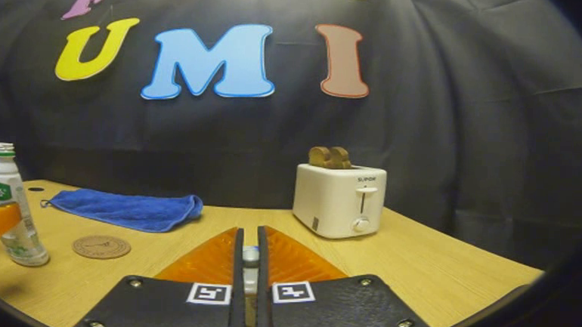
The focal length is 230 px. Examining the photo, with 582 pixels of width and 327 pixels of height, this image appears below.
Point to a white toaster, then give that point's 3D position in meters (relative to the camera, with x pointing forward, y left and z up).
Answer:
[339,200], at (0.418, -0.094, -0.078)

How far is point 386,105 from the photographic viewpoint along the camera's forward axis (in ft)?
2.078

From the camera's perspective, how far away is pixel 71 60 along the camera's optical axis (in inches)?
16.95

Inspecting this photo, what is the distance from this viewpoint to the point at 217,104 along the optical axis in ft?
1.818

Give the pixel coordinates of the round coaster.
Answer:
[102,246]

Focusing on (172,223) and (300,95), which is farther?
(300,95)

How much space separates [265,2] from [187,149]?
590 mm

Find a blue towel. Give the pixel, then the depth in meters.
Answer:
(128, 208), 0.413 meters

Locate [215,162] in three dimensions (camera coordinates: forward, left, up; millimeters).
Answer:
(569, 194, 2)

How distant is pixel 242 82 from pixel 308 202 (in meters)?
0.377

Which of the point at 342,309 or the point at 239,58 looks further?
the point at 239,58

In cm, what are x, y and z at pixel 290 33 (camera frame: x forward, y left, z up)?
(57.0, -2.5, 42.8)

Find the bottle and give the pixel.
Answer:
(0, 174)

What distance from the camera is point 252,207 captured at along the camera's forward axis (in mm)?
599

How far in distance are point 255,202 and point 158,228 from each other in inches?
10.77

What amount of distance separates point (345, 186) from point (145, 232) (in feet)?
1.284

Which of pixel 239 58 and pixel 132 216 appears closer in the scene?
pixel 132 216

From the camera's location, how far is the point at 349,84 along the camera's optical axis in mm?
609

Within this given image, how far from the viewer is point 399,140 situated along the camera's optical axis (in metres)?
0.639

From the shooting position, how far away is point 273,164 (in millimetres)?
594

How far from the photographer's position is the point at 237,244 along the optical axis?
117mm
